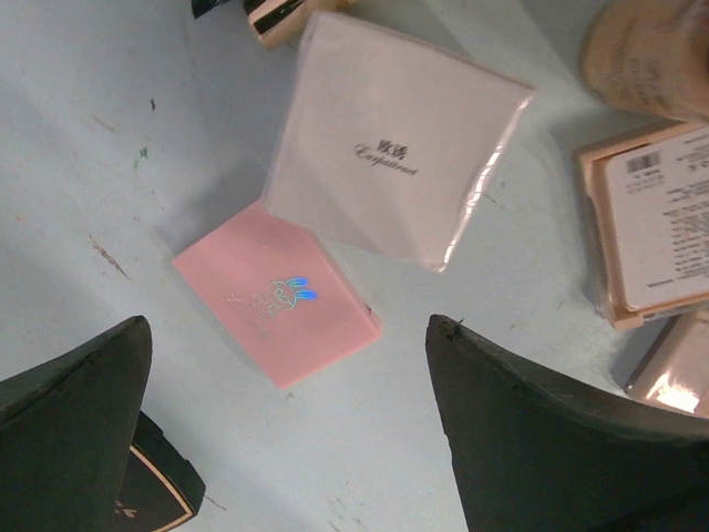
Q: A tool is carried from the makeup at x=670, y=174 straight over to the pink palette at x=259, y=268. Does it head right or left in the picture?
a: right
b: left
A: b
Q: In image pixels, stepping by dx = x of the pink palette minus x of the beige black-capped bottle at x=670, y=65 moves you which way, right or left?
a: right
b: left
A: b
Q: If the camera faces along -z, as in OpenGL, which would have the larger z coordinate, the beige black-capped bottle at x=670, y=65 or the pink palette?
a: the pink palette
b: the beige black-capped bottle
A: b
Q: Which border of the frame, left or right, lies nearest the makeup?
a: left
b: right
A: b
